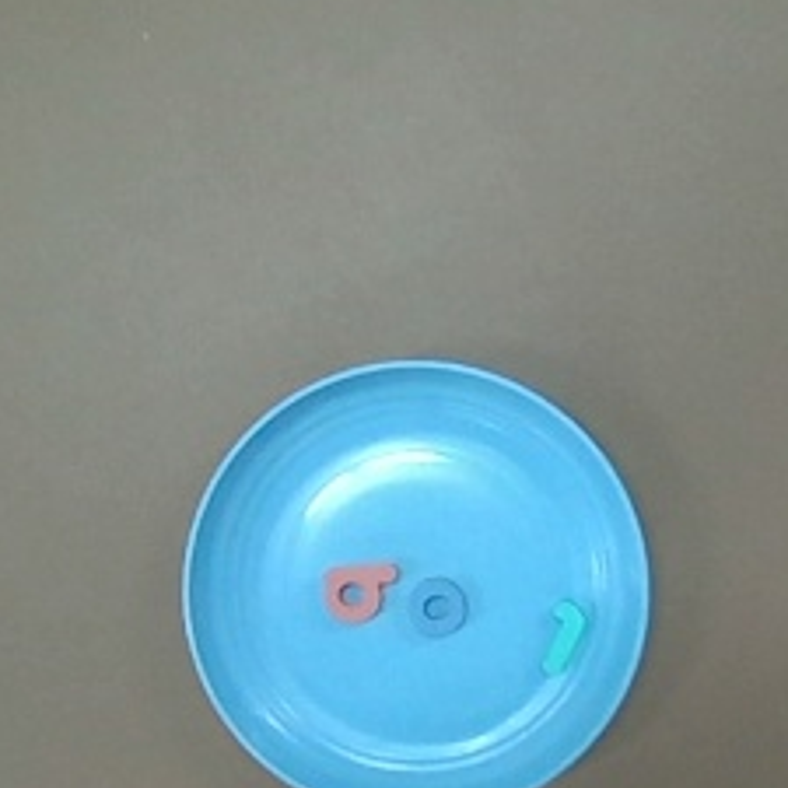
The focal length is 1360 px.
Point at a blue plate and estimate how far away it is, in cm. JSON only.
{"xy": [418, 558], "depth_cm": 59.1}
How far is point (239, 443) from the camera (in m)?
0.58
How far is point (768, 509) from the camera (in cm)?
59.7
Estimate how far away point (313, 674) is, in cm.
59.5
